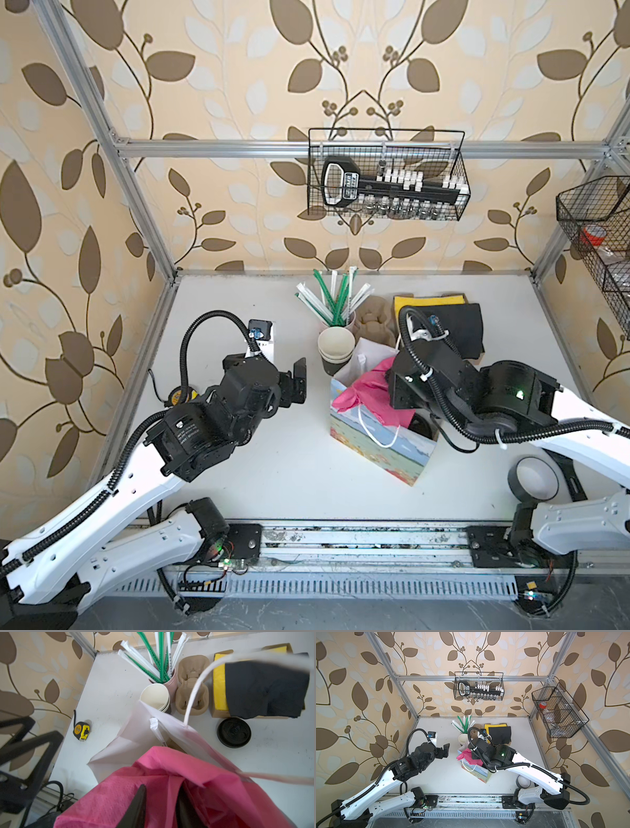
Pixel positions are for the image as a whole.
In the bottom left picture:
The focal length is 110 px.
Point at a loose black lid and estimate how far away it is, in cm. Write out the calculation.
Pixel: (234, 732)
Edges: (223, 743), (245, 721)
Size in pixels = √((245 - 223)² + (743 - 721)²) = 31 px
Physical size ≈ 8.8 cm
Depth = focal length × physical size / size in pixels = 110 × 8.8 / 31 = 31.2 cm
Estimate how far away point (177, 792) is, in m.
0.075
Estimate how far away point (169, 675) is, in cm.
37.7
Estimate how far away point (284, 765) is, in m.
0.296
